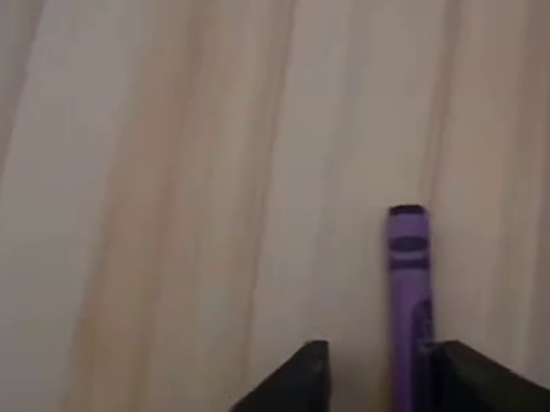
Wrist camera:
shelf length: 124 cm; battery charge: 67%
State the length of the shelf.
The shelf is 124 cm long.
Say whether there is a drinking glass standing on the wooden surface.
No, there isn't.
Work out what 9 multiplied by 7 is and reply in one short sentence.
Nine times seven is 63.
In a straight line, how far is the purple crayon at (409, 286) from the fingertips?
1.9cm
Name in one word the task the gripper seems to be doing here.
Grasping
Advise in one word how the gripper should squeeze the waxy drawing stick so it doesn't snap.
Gently
